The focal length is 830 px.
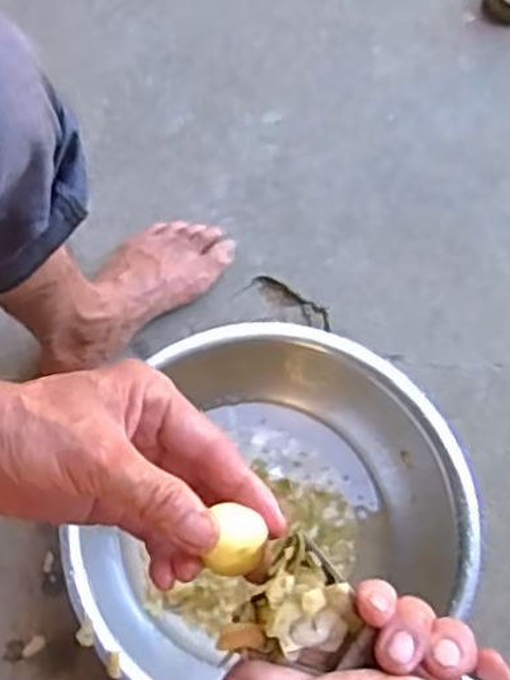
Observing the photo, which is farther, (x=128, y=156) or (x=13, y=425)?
(x=128, y=156)

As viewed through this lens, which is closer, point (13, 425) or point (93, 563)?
point (13, 425)

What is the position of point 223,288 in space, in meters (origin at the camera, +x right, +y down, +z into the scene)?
(-0.036, -0.052, 0.879)

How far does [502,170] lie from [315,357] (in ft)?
1.086

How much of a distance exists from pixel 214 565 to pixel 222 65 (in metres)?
0.724

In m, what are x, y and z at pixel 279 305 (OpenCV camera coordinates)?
(0.022, -0.034, 0.888)

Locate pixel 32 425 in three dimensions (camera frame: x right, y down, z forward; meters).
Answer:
(-0.092, 0.036, 0.334)

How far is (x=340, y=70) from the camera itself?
985 mm

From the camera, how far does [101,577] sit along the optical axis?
2.412ft

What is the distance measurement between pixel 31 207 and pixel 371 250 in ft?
1.761

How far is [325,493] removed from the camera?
81.4cm

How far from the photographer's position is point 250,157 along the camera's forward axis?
937mm

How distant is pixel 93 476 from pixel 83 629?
398 mm

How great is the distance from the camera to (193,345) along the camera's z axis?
2.522 feet

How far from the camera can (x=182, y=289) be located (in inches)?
32.75

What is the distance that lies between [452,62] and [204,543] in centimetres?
81.4

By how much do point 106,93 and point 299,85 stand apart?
216mm

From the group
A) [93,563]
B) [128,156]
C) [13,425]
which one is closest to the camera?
[13,425]

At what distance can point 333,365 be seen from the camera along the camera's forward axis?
790mm

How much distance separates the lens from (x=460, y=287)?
0.928 m

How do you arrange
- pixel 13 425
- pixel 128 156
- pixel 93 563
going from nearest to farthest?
pixel 13 425, pixel 93 563, pixel 128 156

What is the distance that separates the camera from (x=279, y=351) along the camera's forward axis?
0.790 m
